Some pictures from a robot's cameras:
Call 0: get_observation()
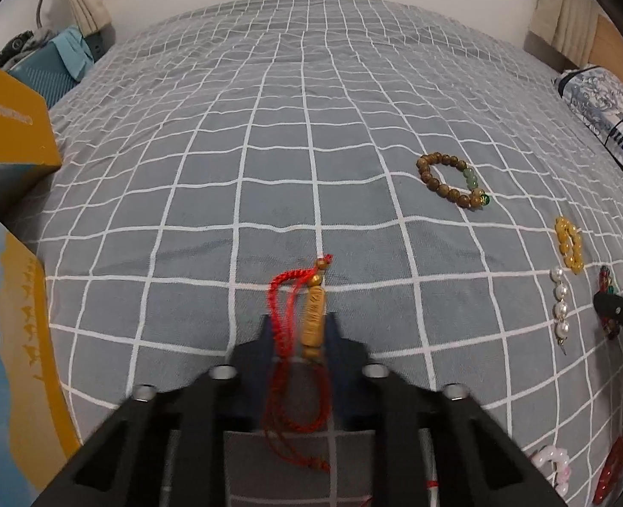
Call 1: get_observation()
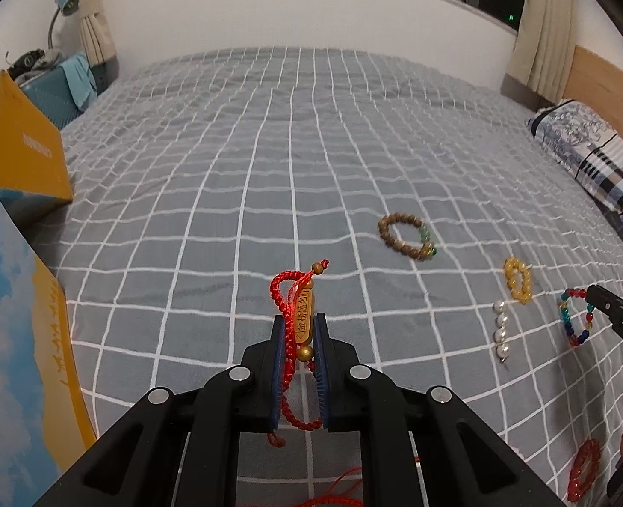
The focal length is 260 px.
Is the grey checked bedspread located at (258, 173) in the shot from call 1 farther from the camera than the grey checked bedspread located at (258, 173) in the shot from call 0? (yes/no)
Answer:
Yes
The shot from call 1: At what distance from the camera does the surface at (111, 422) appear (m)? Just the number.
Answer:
0.105
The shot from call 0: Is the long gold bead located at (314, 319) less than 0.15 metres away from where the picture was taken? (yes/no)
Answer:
Yes
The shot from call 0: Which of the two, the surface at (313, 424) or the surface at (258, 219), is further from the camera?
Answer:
surface at (258, 219)
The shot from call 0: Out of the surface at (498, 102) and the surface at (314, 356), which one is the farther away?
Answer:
surface at (498, 102)
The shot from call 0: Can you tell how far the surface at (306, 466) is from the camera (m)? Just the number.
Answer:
0.088
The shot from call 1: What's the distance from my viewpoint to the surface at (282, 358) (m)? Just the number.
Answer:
0.093
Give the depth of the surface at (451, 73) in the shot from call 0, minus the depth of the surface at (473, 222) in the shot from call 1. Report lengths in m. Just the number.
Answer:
0.103
